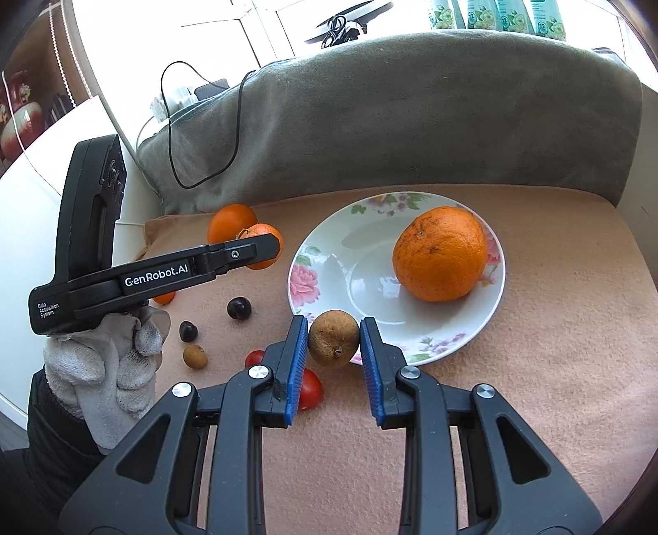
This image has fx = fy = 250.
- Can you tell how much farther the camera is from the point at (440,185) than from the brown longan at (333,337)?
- The gap is 15.7 centimeters.
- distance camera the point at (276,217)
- Around 34.2 centimeters.
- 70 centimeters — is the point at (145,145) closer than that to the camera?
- yes
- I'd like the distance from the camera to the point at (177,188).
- Approximately 42.6 centimeters.
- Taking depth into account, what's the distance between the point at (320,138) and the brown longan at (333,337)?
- Straight line: 22.2 centimeters.
